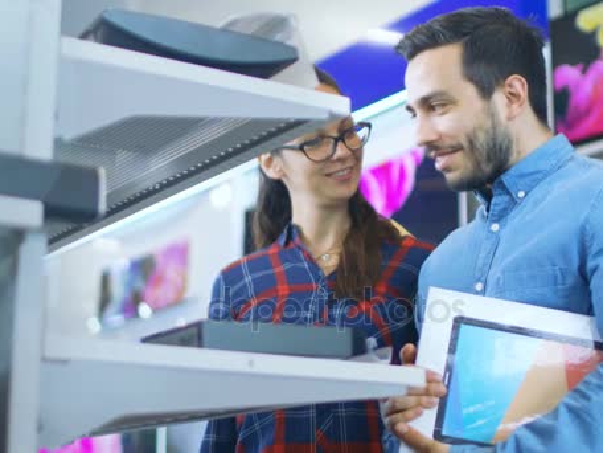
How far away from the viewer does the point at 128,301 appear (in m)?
5.86

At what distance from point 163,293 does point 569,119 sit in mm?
3402

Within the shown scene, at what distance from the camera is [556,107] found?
7.94 feet

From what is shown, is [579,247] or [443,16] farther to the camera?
[443,16]

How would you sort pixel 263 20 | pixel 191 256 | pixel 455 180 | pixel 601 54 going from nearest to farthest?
pixel 263 20 < pixel 455 180 < pixel 601 54 < pixel 191 256

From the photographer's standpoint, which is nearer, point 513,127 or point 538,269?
point 538,269

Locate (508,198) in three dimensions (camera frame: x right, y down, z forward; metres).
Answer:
(0.34, -0.05, 1.66)

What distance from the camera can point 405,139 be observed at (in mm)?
3225

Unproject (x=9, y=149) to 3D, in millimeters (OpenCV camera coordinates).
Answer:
(-287, -76, 1022)

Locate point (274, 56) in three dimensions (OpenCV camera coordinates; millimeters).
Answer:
(-31, -194, 1172)

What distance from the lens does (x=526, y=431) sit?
1.23m

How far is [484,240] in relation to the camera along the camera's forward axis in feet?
5.39

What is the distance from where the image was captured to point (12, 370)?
90 centimetres

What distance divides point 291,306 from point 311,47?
2.72 meters

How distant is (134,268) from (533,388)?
4.83m

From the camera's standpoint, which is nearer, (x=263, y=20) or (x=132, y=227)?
(x=263, y=20)

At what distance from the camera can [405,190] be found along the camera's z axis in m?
3.19

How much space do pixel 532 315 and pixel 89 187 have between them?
0.63 metres

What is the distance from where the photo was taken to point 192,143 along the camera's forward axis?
1493mm

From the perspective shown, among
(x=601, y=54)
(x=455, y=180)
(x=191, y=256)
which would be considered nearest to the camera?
(x=455, y=180)

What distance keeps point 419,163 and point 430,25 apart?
1277 mm

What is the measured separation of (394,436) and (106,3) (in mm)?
683

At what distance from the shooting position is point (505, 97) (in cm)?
180
